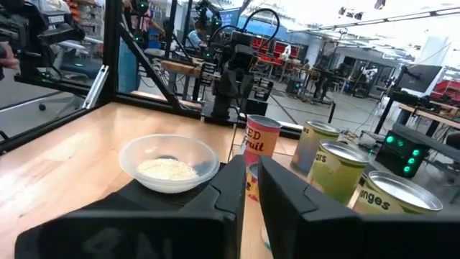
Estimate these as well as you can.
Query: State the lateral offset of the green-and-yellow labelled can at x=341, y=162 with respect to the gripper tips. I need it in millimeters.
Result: About 135 mm right.
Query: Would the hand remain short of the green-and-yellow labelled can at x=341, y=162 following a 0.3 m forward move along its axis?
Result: No
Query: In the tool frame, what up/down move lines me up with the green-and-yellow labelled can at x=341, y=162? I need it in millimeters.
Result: You'd move 91 mm down.
